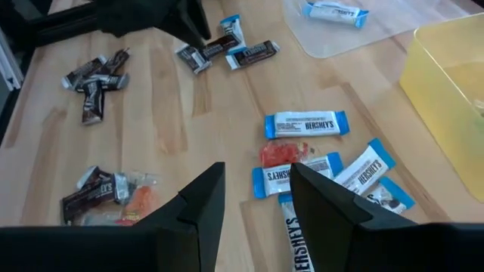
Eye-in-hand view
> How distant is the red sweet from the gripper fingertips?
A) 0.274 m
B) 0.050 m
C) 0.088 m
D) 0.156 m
D
